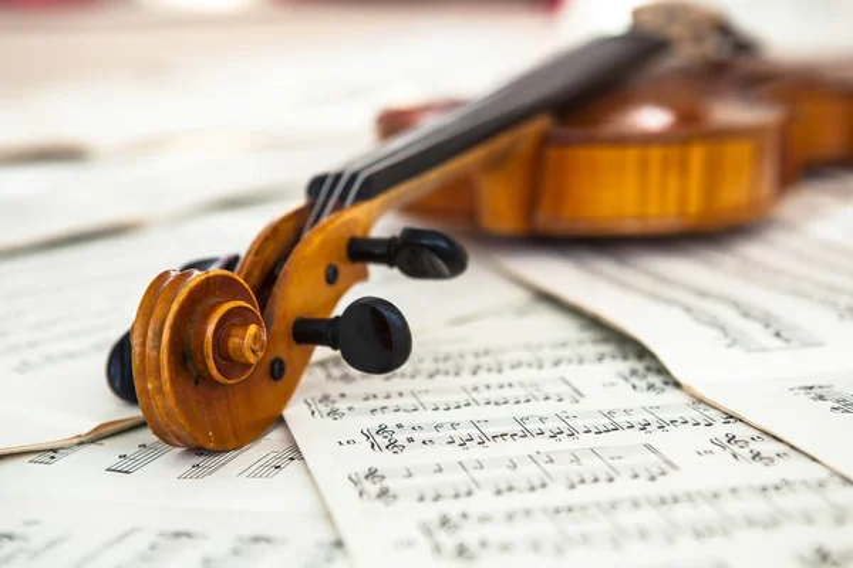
Input: Depth of the point at (422, 395) from the viewer?
Output: 47.3 centimeters
Input: Looking at this photo, what's the depth of the violin neck @ (491, 117)?
Output: 58.8 centimeters
Input: Does the point at (454, 394) sit beyond the 29 centimeters mark from the camera? Yes or no?
Output: yes
Input: camera to the point at (371, 439) distance pls
Output: 43.7 centimeters
Input: What depth does the camera see the point at (233, 453) at?
Output: 43.0 centimeters
